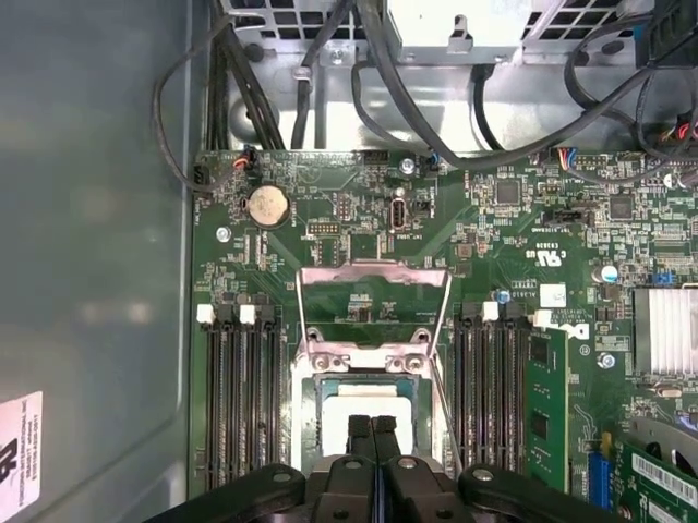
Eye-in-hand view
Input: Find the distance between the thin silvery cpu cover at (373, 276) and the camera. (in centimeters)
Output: Close to 22.3 cm.
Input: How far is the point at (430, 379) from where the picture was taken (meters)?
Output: Around 0.216 m.
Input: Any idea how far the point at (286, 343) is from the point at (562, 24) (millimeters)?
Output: Around 214 mm, point to point.
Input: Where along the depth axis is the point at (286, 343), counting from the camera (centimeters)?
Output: About 21.9 cm from the camera.
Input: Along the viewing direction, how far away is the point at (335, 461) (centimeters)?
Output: Somewhere near 11.4 cm.
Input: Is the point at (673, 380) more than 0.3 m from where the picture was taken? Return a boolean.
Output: false
